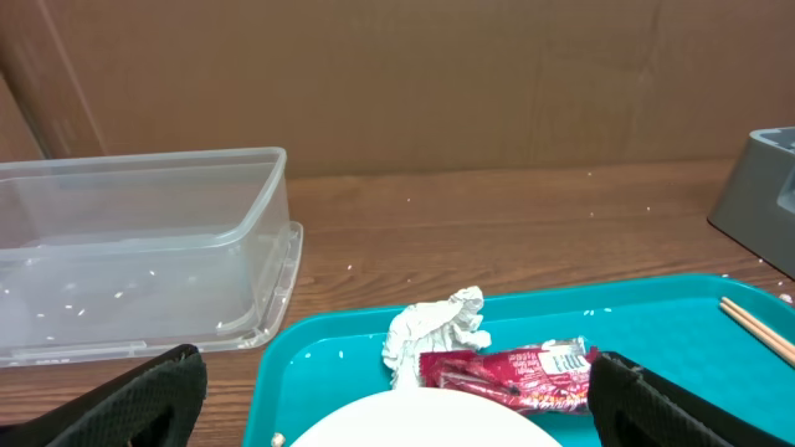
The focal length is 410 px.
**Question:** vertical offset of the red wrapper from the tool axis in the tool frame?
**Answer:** Move 14 cm down.

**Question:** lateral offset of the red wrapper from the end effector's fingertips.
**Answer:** It's 9 cm to the right.

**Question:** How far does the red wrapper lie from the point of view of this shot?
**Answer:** About 27 cm from the camera.

